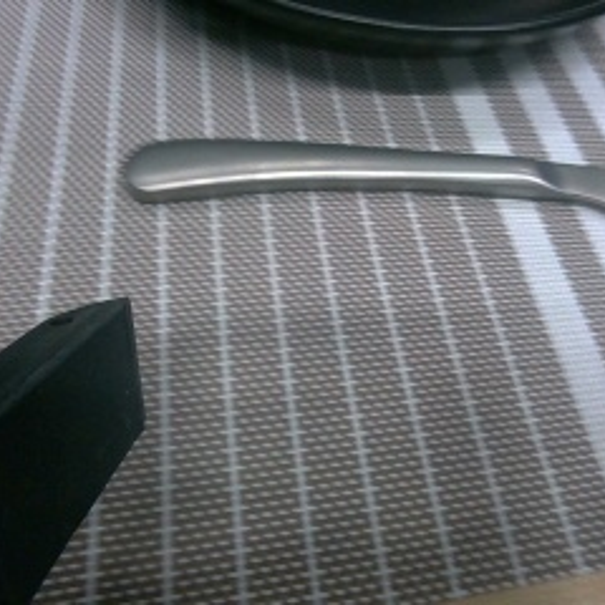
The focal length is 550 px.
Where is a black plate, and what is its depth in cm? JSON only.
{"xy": [389, 26], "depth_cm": 14.2}
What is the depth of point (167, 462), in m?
0.106
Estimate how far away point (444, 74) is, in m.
0.178
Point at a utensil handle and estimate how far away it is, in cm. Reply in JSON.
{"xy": [190, 170], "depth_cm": 14.0}
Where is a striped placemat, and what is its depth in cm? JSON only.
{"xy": [412, 349], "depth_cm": 12.5}
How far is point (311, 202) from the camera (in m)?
0.144
